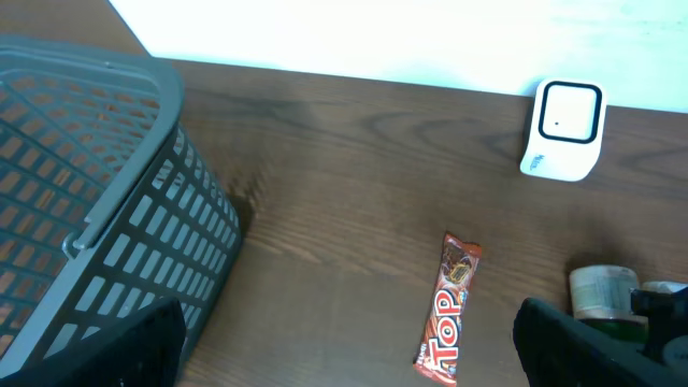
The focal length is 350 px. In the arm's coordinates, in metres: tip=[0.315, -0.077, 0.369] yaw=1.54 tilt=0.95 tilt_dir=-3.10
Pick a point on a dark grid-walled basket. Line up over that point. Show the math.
Dark grid-walled basket: pixel (120, 237)
Going straight down, the gripper lands at: (374, 366)
Error right in the image ≈ -0.195 m
Error up in the image ≈ 0.083 m
Image right, in the arm's axes = (cos(yaw), sin(yaw)) = (cos(1.54), sin(1.54)) = (0.031, 1.000)
Image up, in the arm's axes = (-sin(yaw), cos(yaw)) = (-1.000, 0.031)
Move = error right × image right + error up × image up = -0.195 × (0.031, 1.000) + 0.083 × (-1.000, 0.031) = (-0.089, -0.192) m
Goal = tip + move = (0.315, -0.077) + (-0.089, -0.192) = (0.226, -0.269) m
Distance to move = √((-0.089)² + (-0.192)²) = 0.212 m
Lined up to begin with (within 0.02 m)? 0.212 ≥ 0.02, so no
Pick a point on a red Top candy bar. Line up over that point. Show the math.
Red Top candy bar: pixel (438, 353)
Going straight down, the gripper lands at: (374, 366)
Error right in the image ≈ 0.076 m
Error up in the image ≈ 0.013 m
Image right, in the arm's axes = (cos(yaw), sin(yaw)) = (cos(1.54), sin(1.54)) = (0.031, 1.000)
Image up, in the arm's axes = (-sin(yaw), cos(yaw)) = (-1.000, 0.031)
Move = error right × image right + error up × image up = 0.076 × (0.031, 1.000) + 0.013 × (-1.000, 0.031) = (-0.011, 0.076) m
Goal = tip + move = (0.315, -0.077) + (-0.011, 0.076) = (0.304, -0.001) m
Distance to move = √((-0.011)² + 0.076²) = 0.077 m
Lined up to begin with (within 0.02 m)? 0.077 ≥ 0.02, so no
